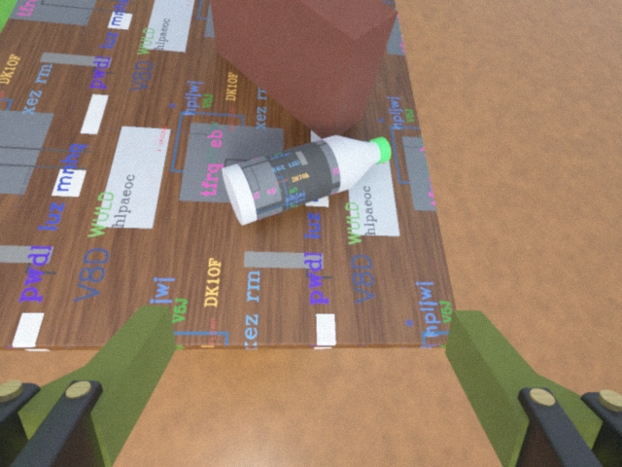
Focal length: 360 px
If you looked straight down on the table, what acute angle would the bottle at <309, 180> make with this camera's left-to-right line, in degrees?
25°

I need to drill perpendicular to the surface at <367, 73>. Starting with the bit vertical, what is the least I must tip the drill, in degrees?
90°

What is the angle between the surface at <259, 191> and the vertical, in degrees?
55°

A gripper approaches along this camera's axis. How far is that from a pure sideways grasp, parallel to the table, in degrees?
63°

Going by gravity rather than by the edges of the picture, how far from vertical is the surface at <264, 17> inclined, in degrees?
0°

